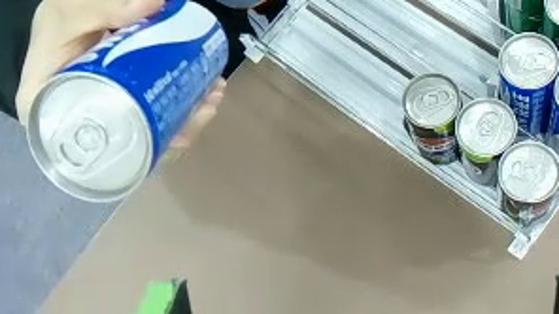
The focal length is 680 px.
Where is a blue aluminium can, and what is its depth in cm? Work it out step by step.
Location: (529, 61)
Endpoints: (499, 84), (552, 84)
Size in pixels = 552 - 499 = 53 px
Real size ≈ 4.4 cm
Distance = focal length · real size / size in pixels = 680 · 4.4 / 53 = 56.5 cm
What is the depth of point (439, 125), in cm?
56.6
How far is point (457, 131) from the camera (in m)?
0.561
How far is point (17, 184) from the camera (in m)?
1.763
